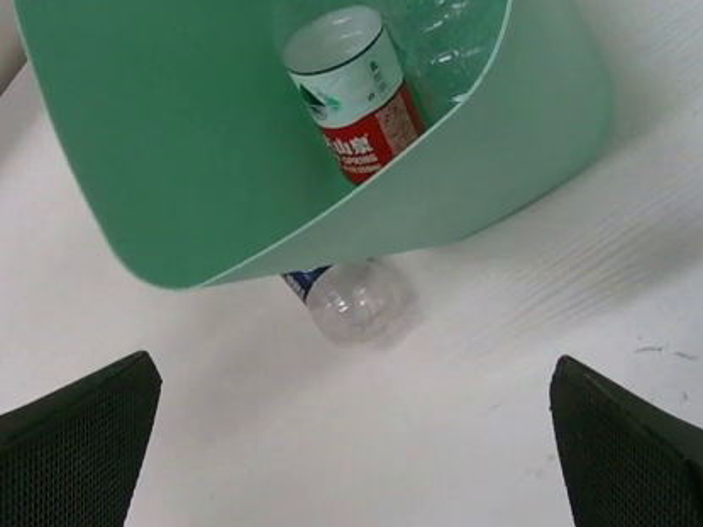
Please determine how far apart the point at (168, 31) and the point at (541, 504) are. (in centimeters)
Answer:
38.8 cm
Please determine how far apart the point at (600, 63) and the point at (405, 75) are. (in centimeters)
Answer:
12.4 cm
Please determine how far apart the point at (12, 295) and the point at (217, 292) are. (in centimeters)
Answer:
30.5 cm
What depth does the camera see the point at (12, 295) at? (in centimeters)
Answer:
76.1 cm
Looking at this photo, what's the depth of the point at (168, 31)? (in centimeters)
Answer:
35.6 cm
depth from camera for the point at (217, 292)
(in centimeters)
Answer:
60.5 cm
